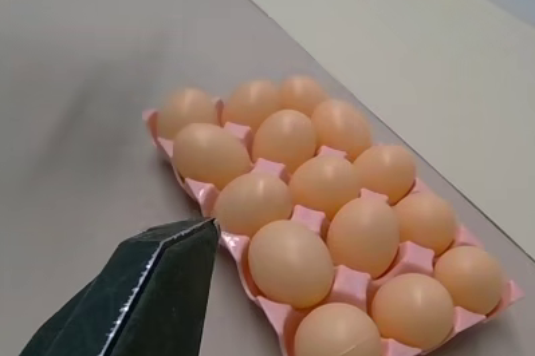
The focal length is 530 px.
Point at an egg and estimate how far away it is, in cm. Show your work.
Location: (337, 340)
Opposite edges: (294, 346), (381, 346)
Apparent size = 381 - 294 = 87 px
True size ~ 3.9 cm
Distance = focal length * true size / apparent size = 530 * 3.9 / 87 = 23.8 cm
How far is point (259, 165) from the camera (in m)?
0.32
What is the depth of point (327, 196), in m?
0.30
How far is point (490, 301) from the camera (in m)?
0.28
